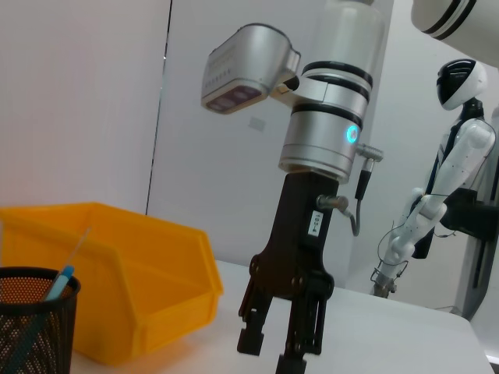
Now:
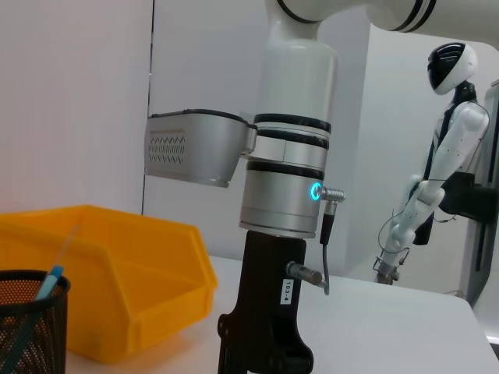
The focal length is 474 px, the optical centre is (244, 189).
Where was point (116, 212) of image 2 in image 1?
[124, 211]
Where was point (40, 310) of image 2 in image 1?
[50, 311]
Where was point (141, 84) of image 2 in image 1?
[154, 83]
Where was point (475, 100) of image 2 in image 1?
[482, 118]
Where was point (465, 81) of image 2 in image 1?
[473, 98]
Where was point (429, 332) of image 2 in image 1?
[431, 351]
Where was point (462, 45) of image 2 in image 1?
[473, 62]
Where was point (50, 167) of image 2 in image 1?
[59, 162]
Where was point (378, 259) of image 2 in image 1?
[376, 270]
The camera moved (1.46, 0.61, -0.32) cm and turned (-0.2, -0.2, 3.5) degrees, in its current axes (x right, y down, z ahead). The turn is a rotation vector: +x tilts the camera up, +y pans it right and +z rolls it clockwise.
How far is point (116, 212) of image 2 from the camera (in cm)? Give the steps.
In image 1: (124, 211)
Lens distortion: small
Without the rotation = (124, 211) rotated by (0.2, 0.2, -3.5) degrees = (127, 217)
Shift in x = 127 - 116 = 11 px
Pixels from centre = 127 - 244 = -117 px
Depth = (focal length * move right - pixels from centre * move ahead) / shift = (474 * 1.46 - (-117) * (-0.32)) / 11 = (692.04 - 37.44) / 11 = 654.6 / 11 = 59.5 cm
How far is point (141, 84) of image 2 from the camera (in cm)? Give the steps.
In image 1: (154, 83)
Lens distortion: small
Without the rotation = (154, 83) rotated by (0.2, 0.2, -3.5) degrees = (149, 87)
Shift in x = 149 - 141 = 8 px, too small to triangulate
Depth ~ 87.0 cm
